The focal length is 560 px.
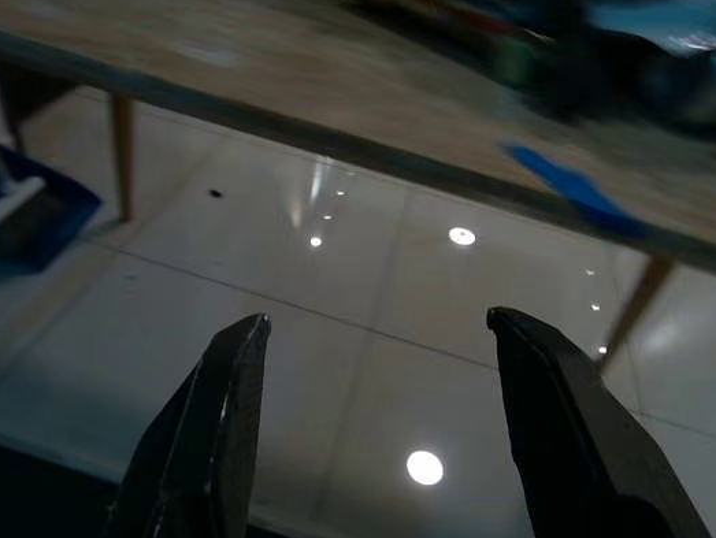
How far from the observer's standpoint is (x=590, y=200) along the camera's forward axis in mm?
259

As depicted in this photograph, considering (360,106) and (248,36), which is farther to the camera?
(248,36)

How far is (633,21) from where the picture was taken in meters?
0.32

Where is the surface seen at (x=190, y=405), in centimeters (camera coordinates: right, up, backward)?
(-2.4, -2.0, -8.0)

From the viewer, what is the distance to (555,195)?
259 mm

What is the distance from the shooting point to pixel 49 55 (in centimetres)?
28.5

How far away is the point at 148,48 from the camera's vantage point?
11.66 inches

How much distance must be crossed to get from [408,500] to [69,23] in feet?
2.78

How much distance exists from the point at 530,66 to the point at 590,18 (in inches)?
1.59

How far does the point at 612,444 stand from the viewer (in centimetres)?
7.4

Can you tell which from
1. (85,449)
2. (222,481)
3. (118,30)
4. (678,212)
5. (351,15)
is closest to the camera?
(222,481)

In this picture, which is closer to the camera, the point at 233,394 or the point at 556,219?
the point at 233,394

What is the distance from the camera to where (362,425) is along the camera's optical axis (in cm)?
102.3

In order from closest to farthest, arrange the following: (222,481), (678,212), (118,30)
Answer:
1. (222,481)
2. (678,212)
3. (118,30)

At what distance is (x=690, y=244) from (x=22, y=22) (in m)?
0.36

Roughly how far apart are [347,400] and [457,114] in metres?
0.83

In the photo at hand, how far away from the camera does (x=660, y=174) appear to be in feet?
0.93

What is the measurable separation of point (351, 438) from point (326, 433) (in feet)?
0.15

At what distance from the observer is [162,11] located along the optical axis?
1.112ft

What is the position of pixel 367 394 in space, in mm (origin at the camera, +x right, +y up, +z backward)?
(17, -239, -1077)

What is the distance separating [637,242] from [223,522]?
247 mm

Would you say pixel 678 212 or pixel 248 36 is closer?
pixel 678 212

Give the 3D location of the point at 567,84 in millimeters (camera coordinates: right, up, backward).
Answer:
(120, 107, -322)
